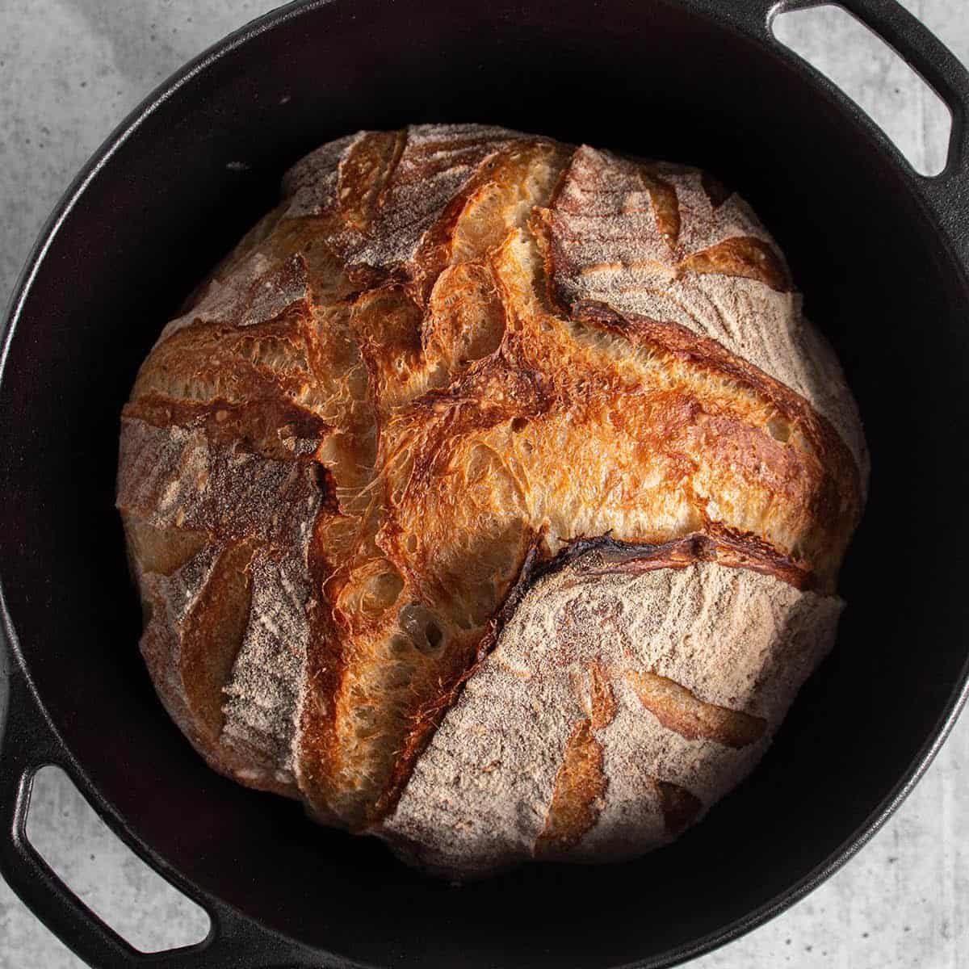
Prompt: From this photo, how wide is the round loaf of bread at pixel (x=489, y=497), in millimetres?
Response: 210 millimetres

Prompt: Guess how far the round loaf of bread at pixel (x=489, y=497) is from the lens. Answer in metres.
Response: 0.477 metres

